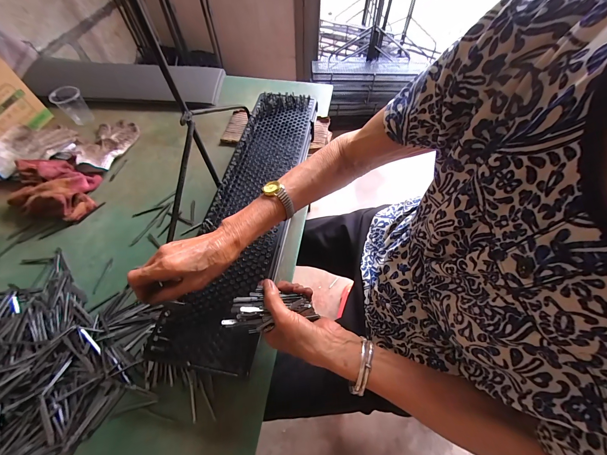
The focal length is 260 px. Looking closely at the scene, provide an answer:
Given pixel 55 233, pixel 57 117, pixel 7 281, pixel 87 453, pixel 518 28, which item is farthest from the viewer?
pixel 57 117

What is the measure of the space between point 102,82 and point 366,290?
98.2cm

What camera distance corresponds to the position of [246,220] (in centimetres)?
36.0

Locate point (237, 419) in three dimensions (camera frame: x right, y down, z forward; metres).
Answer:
(-0.092, 0.269, 0.363)

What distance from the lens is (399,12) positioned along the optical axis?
1.386 meters

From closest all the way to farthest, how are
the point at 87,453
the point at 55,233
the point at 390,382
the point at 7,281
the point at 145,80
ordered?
1. the point at 390,382
2. the point at 87,453
3. the point at 7,281
4. the point at 55,233
5. the point at 145,80

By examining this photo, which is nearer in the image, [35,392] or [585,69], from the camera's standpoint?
[585,69]

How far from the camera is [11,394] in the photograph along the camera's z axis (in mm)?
370

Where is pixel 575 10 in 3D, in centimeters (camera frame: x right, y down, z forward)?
(17.0, -13.6, 16.3)

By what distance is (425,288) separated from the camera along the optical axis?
35.6 cm

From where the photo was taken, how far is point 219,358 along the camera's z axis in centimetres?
34.5

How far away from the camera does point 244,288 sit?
16.20 inches

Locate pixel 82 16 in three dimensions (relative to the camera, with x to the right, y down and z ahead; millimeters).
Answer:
(-928, -886, 1091)

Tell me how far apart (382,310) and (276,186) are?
267 millimetres

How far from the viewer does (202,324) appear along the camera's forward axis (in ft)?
1.222

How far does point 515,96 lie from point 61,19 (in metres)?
1.584

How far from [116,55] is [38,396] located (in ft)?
5.146

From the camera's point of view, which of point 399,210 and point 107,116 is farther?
point 107,116

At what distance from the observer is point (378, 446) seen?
31.78 inches

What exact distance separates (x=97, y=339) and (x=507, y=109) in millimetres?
598

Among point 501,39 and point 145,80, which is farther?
point 145,80

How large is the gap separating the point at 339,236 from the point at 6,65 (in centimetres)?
88.6

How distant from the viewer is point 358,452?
2.631 feet
